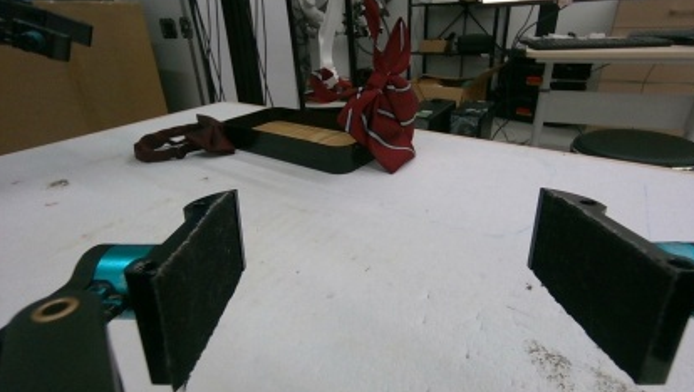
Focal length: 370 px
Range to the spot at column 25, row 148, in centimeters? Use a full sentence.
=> The range from the camera to the spot at column 25, row 148 is 150.2 centimeters.
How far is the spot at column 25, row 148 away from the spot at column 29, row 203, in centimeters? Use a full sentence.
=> The direct distance between the spot at column 25, row 148 and the spot at column 29, row 203 works out to 156.3 centimeters.
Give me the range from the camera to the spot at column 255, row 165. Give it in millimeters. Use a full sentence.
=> Looking through the camera, the spot at column 255, row 165 is about 404 millimeters away.
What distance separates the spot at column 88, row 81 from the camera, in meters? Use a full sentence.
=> In camera coordinates, the spot at column 88, row 81 has a depth of 1.626 meters.
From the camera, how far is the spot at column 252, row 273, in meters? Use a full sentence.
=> The spot at column 252, row 273 lies at roughly 0.235 meters from the camera.
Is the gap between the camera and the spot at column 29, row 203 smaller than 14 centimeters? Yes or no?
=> No.
